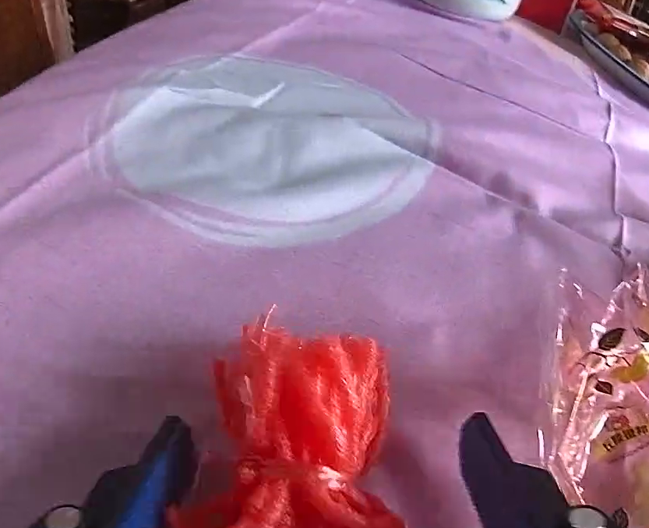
<question>Please tell me the depth of point [365, 229] as seen from the camera. Roughly is fine.</question>
<answer>18 cm.</answer>
<question>Depth to point [353, 91], please. Roughly is fine.</question>
<answer>25 cm.</answer>
<question>need distance point [564, 526] to point [365, 229]
Roughly is fine.</question>
<answer>13 cm.</answer>
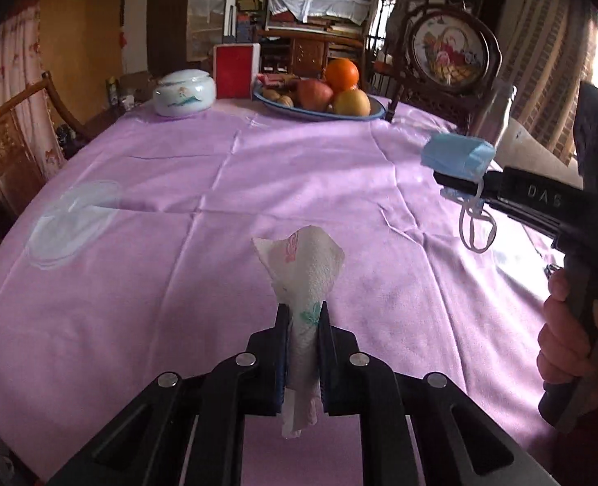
<question>Please tell me the depth of point [261, 324] as seen from the camera. Roughly is fine.</question>
<answer>17 cm.</answer>
<question>Depth to point [320, 154], please. Roughly is fine.</question>
<answer>35 cm.</answer>
<question>need distance point [340, 285] to point [268, 361]
Roughly is fine.</question>
<answer>13 cm.</answer>
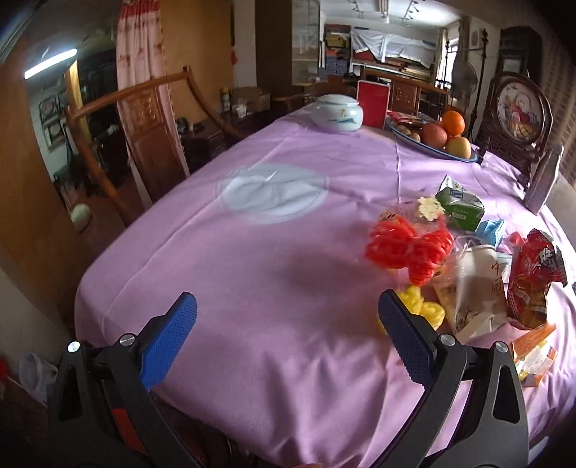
<question>Please tell me the depth of point [157, 339] as seen from the camera. Roughly is fine.</question>
<answer>7 cm.</answer>
<question>Depth to point [219, 100], please. Roughly is fine.</question>
<answer>202 cm.</answer>
<question>need distance point [197, 111] to point [360, 210]
Roughly is fine.</question>
<answer>211 cm.</answer>
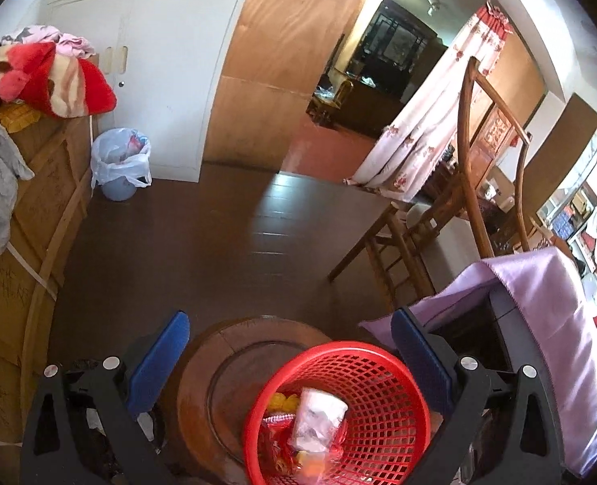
<question>Please tell me the depth of point [385, 51] as seen from the camera. Roughly is fine.</question>
<answer>269 cm.</answer>
<question>Depth to point [426, 283], please. Roughly is fine.</question>
<answer>62 cm.</answer>
<question>need distance point [385, 51] to point [320, 266]
Roughly is fine.</question>
<answer>352 cm.</answer>
